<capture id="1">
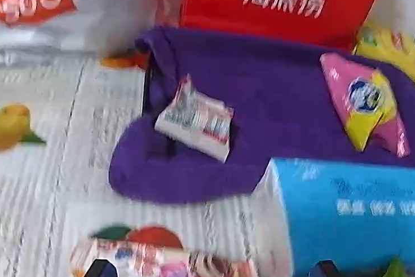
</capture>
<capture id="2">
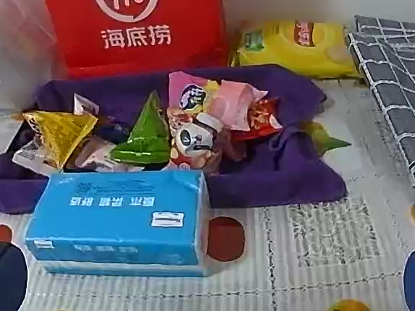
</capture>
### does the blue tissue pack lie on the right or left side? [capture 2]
Left

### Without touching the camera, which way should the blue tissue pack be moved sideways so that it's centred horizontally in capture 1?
Left

